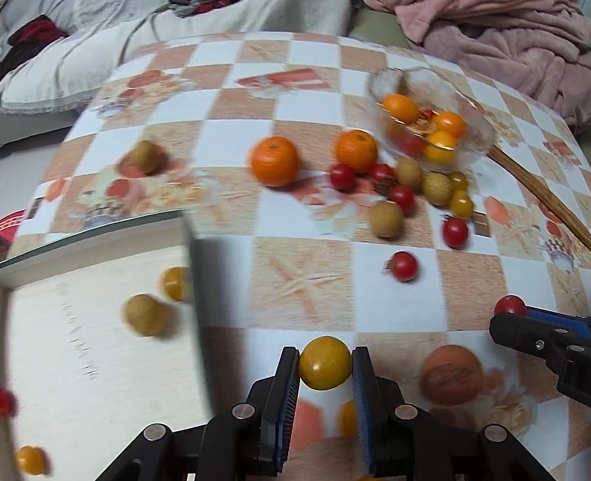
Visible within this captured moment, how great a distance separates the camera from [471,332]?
0.172 metres

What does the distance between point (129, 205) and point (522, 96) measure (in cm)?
59.9

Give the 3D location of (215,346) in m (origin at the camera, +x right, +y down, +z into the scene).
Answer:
(-0.050, 0.062, 0.164)

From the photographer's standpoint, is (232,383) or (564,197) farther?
(564,197)

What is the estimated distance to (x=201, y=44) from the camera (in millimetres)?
347

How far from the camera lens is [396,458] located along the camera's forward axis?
0.057 m

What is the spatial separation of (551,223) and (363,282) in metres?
0.243

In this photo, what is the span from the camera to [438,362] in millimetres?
162

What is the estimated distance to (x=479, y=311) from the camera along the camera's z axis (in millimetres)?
180

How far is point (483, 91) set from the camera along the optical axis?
34.3 centimetres

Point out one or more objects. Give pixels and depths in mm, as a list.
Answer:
- yellow cherry tomato (325, 363): 103 mm
- white tray (85, 336): 155 mm
- lone longan (145, 157): 214 mm

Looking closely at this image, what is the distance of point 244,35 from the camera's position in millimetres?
354

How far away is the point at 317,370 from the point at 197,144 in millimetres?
221

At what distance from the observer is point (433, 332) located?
172 mm

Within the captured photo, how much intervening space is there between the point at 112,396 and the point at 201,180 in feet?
0.558

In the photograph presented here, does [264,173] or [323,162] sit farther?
[323,162]

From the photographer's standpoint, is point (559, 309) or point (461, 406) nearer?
point (461, 406)

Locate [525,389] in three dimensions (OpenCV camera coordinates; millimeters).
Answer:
(173, 107, 149)
